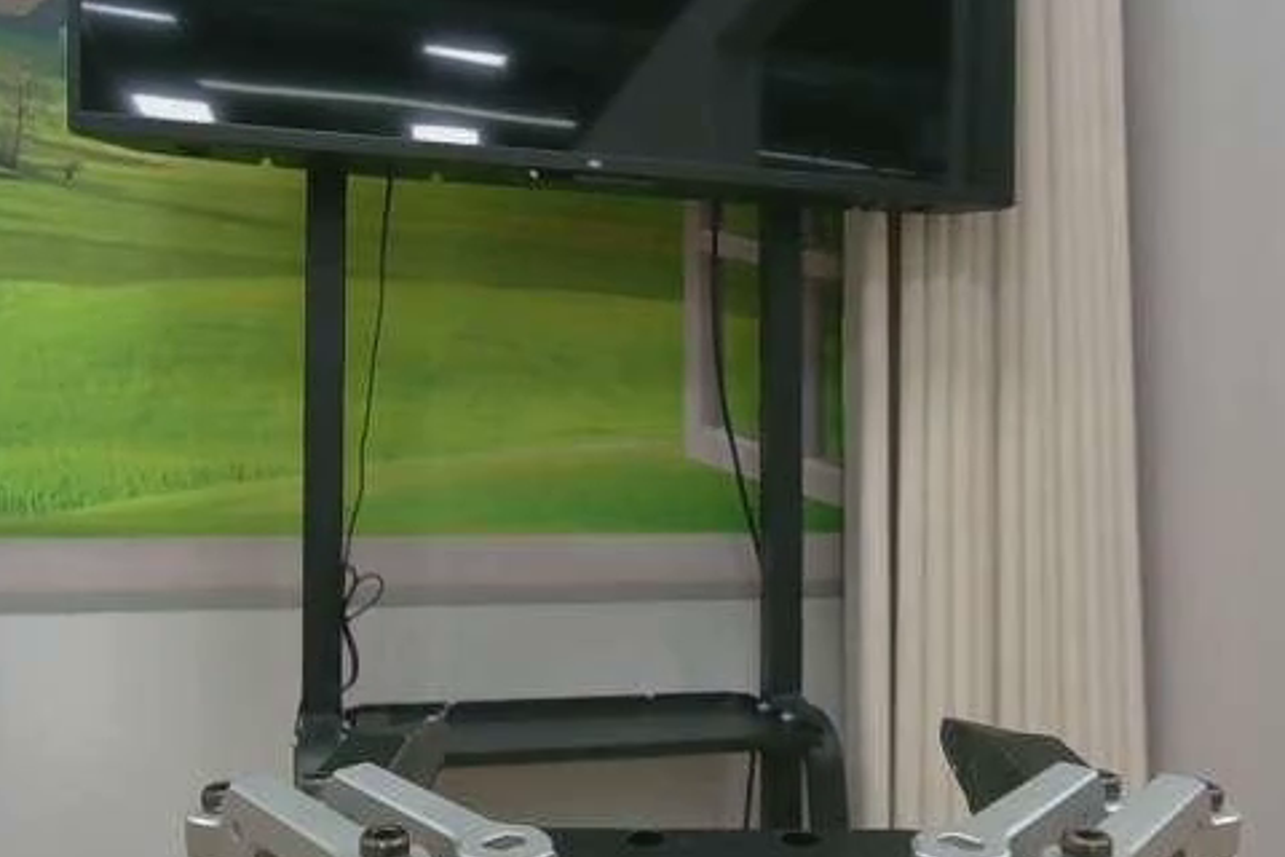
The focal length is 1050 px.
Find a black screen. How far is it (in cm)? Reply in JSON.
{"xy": [528, 6], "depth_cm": 101.6}
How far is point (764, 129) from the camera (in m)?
1.079
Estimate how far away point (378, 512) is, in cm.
122.5
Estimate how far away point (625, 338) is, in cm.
128.7
